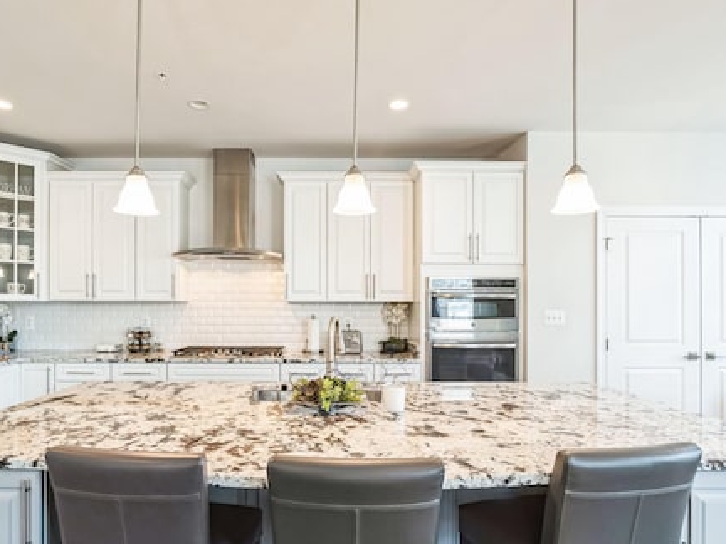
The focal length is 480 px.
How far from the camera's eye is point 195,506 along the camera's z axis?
120cm

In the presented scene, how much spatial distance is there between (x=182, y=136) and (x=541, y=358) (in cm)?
341

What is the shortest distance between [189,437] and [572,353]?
3.24m

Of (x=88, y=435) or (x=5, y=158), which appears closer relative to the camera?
(x=88, y=435)

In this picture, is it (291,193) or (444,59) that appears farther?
(291,193)

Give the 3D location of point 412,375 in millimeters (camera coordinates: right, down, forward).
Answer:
(383, 824, 3880)

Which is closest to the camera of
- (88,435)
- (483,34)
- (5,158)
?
(88,435)

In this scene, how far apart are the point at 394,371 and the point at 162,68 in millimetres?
2679

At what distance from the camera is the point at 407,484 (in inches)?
44.9

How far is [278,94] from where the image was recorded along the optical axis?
3.10 metres

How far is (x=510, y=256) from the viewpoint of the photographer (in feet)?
13.0

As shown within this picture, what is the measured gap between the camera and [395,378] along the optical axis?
153 inches

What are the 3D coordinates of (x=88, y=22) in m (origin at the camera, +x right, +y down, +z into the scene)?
(-1.30, -1.18, 2.20)

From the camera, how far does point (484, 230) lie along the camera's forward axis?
13.0 ft

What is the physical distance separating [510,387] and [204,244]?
3.08m

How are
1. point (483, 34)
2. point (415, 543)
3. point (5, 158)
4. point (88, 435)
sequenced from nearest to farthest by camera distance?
point (415, 543)
point (88, 435)
point (483, 34)
point (5, 158)

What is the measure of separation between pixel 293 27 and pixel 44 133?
2623 mm

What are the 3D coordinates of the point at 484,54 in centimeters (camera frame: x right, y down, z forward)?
(65, -117, 265)

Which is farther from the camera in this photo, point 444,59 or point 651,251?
point 651,251

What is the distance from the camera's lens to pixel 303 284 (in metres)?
4.13

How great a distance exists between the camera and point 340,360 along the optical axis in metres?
3.84

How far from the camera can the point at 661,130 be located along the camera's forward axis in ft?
13.1

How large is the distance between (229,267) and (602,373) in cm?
328
